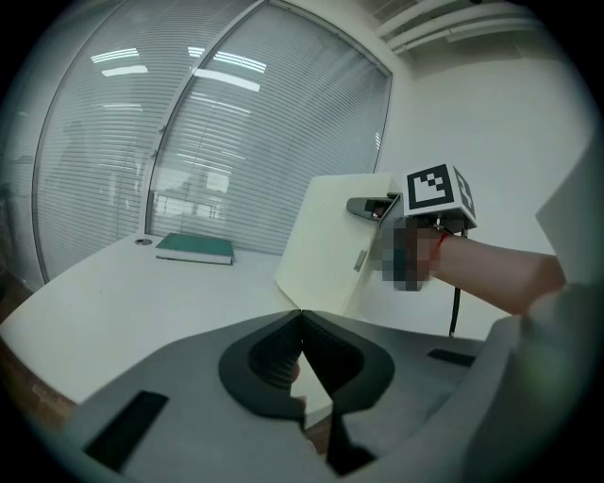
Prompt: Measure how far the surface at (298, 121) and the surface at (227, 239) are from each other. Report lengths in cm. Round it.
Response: 65 cm

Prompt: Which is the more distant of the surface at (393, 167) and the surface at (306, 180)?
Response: the surface at (393, 167)

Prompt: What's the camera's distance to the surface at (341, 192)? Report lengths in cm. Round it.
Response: 30 cm

